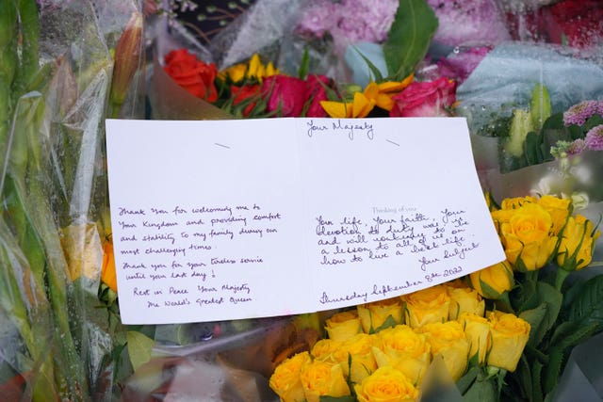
Tell me the distance from the camera to the yellow rose located at (527, 236). Report lengths in inches.
approximately 29.1 inches
Tell me the distance from the camera to the green leaf located at (550, 301). Report lengths in inches.
approximately 29.0 inches
Tell me the distance from the camera to the red rose located at (425, 99). Report lengths in inches.
approximately 34.4 inches
Tell me the distance from the camera to the white greeting card. Report lengths in inches.
approximately 29.6 inches
